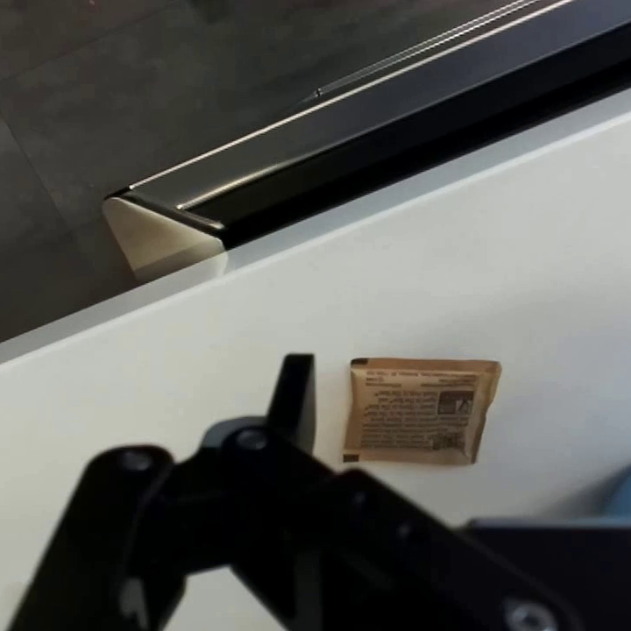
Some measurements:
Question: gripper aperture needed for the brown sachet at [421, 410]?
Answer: Approx. 56 millimeters

